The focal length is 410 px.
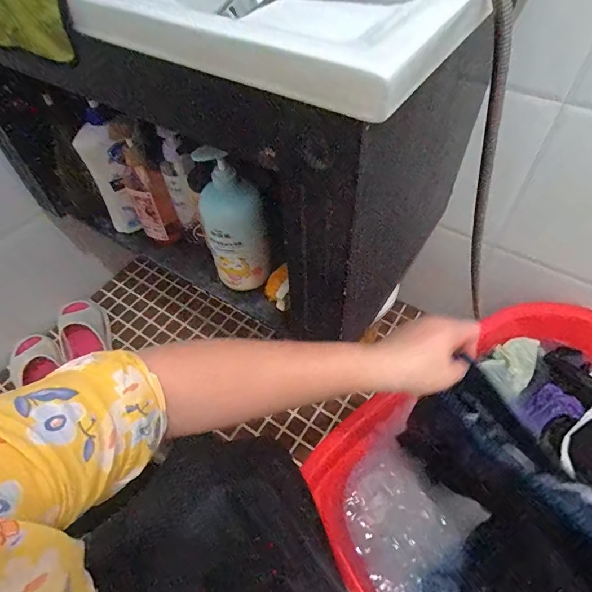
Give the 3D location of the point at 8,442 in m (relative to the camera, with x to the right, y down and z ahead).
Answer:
(-0.166, 0.085, 0.236)

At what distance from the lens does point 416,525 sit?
64.2 cm

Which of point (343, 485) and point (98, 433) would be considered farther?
point (343, 485)

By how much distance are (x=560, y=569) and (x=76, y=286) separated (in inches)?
51.60

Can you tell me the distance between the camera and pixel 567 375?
0.795 m

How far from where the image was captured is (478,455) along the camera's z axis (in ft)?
2.184

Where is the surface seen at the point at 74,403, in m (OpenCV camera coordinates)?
(-0.152, 0.074, 0.279)

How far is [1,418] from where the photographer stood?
0.792 feet

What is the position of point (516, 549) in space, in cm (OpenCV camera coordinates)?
(32.1, 37.0, 59.5)

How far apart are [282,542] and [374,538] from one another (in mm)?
283

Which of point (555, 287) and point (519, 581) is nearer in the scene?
point (519, 581)

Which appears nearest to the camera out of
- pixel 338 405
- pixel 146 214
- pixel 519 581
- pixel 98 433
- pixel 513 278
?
pixel 98 433

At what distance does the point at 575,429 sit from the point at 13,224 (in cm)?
122.5

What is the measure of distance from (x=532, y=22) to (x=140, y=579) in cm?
78.9

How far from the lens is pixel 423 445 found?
27.55 inches

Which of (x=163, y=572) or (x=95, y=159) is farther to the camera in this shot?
(x=95, y=159)

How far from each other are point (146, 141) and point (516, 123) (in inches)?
23.03

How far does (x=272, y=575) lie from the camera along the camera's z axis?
402 mm

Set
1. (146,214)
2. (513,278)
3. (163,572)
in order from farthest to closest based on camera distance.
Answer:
(513,278) → (146,214) → (163,572)

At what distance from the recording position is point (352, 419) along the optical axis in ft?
2.381

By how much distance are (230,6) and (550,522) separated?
768 mm

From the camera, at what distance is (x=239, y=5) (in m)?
0.386

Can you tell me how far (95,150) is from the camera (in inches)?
26.47
